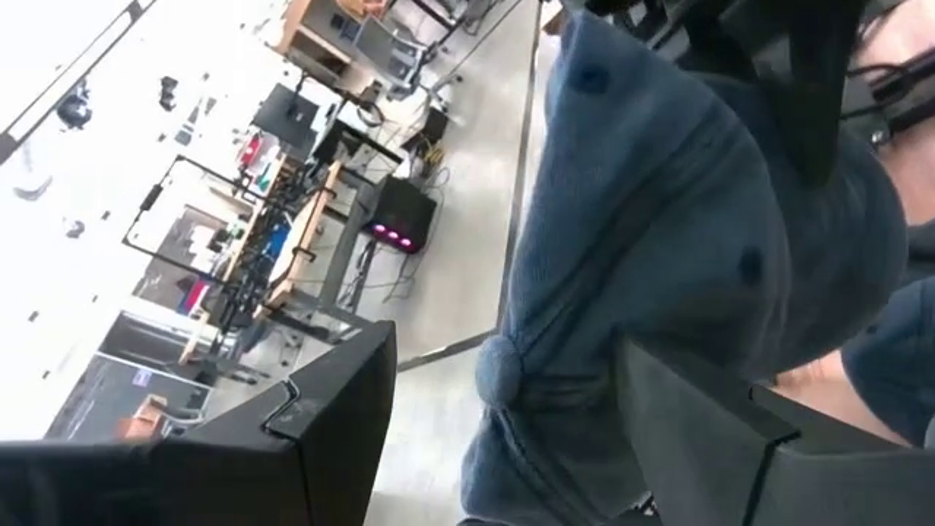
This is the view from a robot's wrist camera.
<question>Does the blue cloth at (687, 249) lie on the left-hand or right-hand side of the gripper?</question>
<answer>Confirmed: right.</answer>
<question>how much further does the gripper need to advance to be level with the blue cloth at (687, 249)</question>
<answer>Something like 0.014 metres.</answer>
